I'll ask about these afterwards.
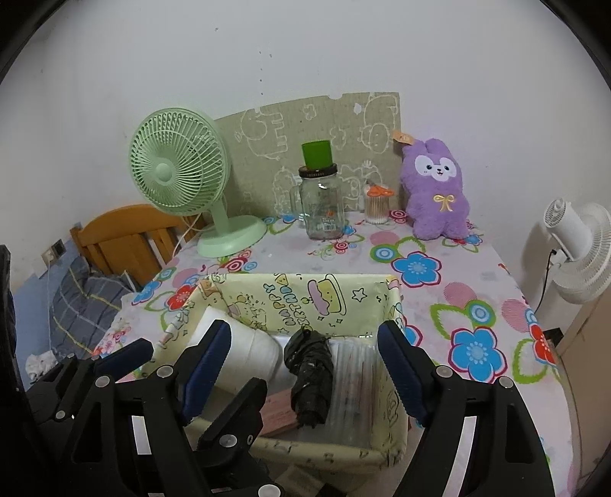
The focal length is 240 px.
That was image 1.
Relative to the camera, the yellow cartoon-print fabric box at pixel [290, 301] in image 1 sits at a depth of 22.8 cm.
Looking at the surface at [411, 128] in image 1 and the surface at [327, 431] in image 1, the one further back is the surface at [411, 128] in image 1.
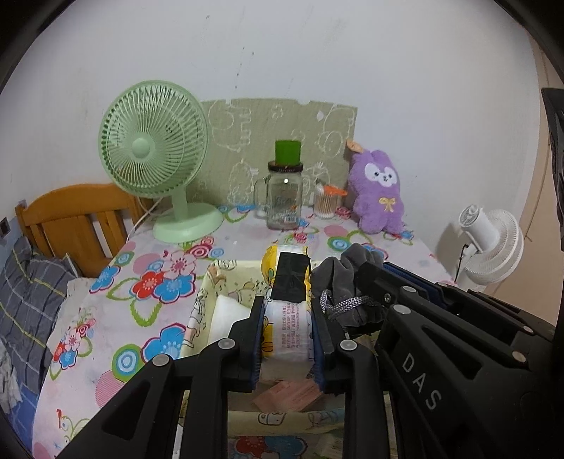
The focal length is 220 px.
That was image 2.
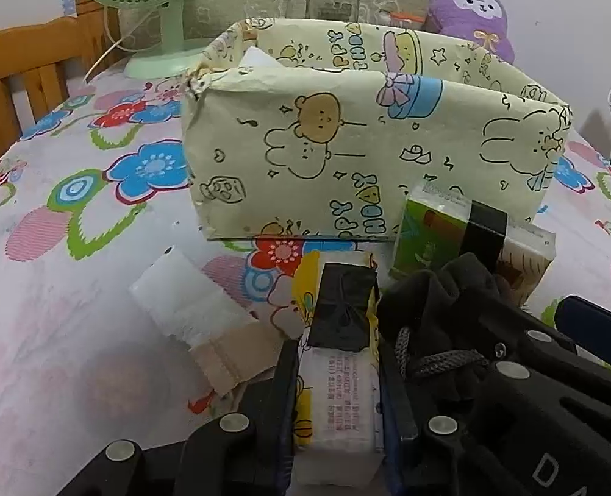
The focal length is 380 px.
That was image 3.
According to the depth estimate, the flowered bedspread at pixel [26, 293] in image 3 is 17.5 cm from the camera.
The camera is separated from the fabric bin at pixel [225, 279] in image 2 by 21.8 cm.
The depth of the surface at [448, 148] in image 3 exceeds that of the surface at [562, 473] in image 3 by 12.5 cm.
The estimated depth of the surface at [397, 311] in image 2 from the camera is 6.6 cm.
